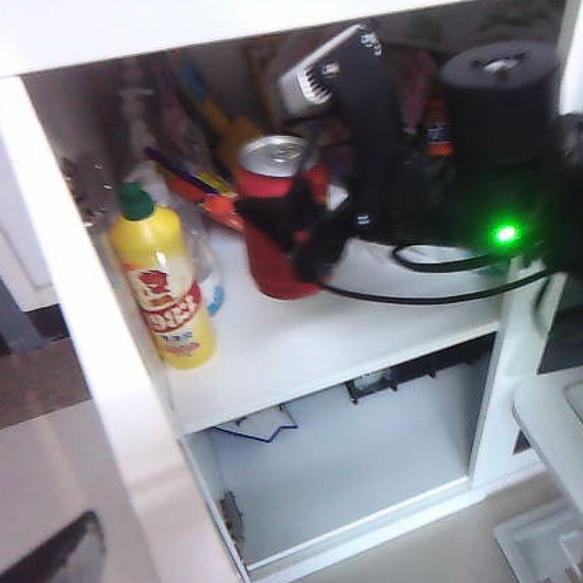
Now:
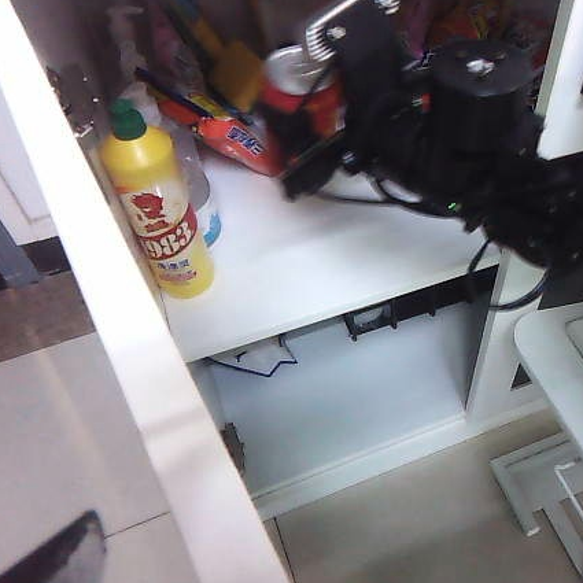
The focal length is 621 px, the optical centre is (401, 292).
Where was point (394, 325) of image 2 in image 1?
[395, 388]
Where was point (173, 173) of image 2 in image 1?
[179, 249]
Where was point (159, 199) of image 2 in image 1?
[165, 275]
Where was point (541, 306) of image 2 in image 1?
[540, 370]
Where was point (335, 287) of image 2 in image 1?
[336, 355]
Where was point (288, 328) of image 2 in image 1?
[290, 396]
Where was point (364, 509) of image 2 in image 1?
[365, 579]
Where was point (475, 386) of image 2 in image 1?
[476, 449]
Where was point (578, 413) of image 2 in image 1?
[579, 480]
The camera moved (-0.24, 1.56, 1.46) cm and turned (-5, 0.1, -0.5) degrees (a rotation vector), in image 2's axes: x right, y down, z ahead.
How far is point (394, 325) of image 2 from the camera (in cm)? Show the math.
In image 1: (395, 388)
Lens distortion: small
With the camera's turn undone = (395, 388) rotated by (5, -0.1, 0.5) degrees = (393, 333)
Shift in y = 333 − 325 = 8 px, too small to triangulate
Depth by eye ≈ 116.6 cm
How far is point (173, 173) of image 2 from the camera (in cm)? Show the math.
In image 1: (179, 249)
Lens distortion: small
With the camera's turn undone = (179, 249) rotated by (5, -0.1, 0.5) degrees = (176, 192)
Shift in y = 192 − 173 = 19 px
Pixels from centre = 192 − 292 = -100 px
Depth = (focal length × move down − pixels from centre × move ahead) / shift = (621 × 1.56 − (-100) × 1.46) / 19 = (968.76 − (-146)) / 19 = 1114.76 / 19 = 58.7 cm
